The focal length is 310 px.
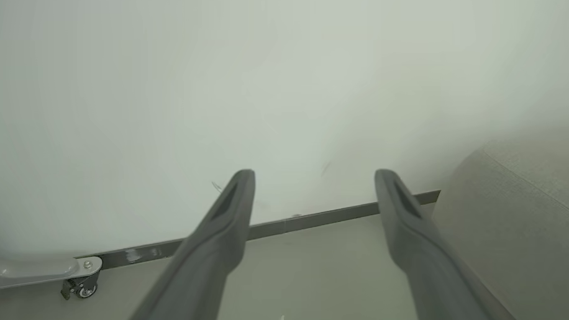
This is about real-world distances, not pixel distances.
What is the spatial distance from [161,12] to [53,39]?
164 millimetres

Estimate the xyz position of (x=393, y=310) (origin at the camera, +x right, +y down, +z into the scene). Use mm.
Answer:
(228, 317, 636)

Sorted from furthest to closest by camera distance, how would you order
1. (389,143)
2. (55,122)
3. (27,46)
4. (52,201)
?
(389,143), (52,201), (55,122), (27,46)

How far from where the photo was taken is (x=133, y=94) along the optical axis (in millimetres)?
550

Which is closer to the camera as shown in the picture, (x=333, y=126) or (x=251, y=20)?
(x=251, y=20)

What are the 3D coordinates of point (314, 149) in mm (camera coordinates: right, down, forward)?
(69, -25, 707)

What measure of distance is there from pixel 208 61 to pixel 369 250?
1.914 ft

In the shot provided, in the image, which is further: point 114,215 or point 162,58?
point 114,215

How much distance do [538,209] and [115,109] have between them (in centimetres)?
73.4

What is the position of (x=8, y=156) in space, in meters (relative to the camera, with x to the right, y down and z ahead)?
(-0.468, -0.007, 0.549)

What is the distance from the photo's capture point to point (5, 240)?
628 mm

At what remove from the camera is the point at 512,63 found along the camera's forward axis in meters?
0.714

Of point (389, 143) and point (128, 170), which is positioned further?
point (389, 143)

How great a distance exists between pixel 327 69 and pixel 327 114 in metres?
0.105

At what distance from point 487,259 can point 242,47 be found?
0.605 m

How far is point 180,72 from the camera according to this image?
0.547 m

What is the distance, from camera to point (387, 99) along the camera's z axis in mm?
684

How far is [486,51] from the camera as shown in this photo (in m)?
0.673

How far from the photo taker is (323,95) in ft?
2.092

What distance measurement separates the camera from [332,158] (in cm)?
73.9

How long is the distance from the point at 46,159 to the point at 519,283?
0.849m

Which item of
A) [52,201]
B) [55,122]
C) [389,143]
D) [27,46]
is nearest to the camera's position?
[27,46]

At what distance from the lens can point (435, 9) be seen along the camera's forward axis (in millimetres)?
585
